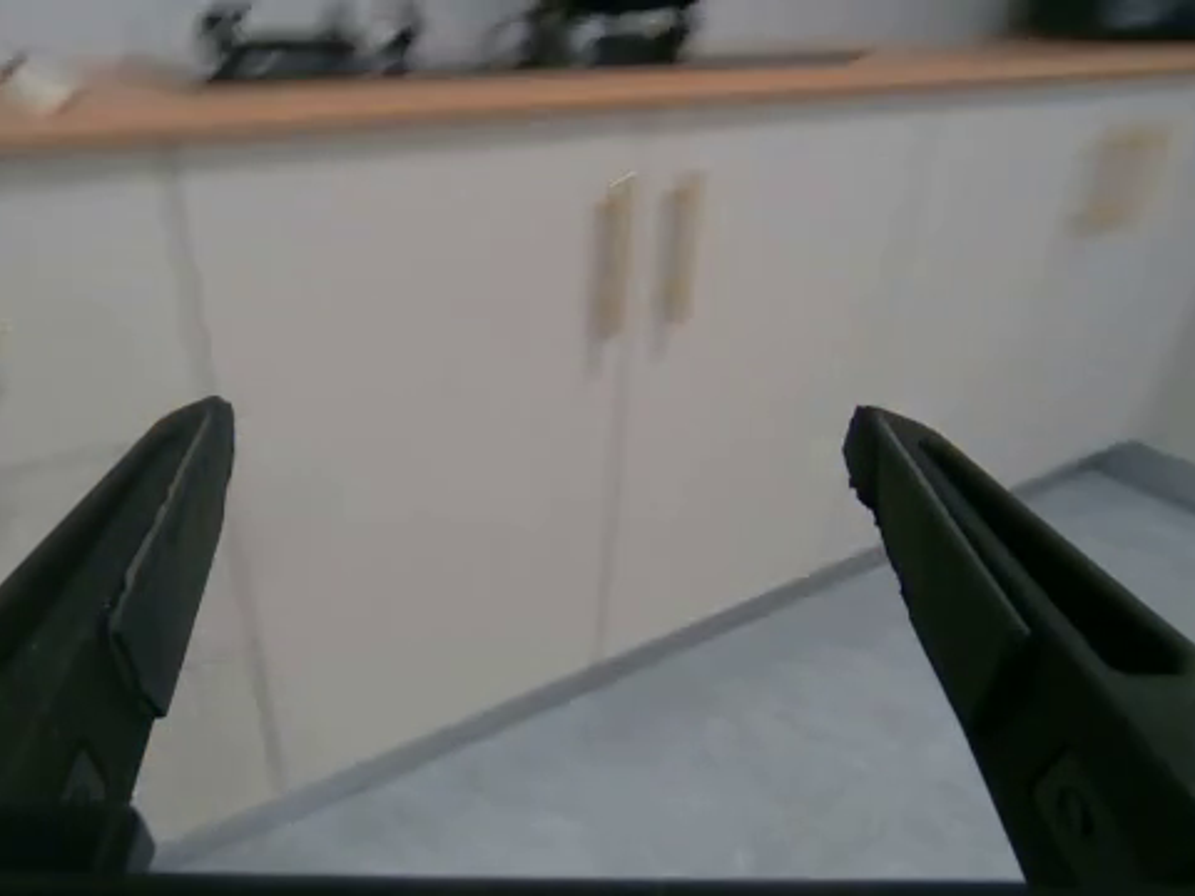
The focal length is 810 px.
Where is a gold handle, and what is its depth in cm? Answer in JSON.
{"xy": [693, 187], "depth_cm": 77.7}
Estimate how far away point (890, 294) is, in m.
1.029
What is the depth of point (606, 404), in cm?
87.2
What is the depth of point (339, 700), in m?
0.877
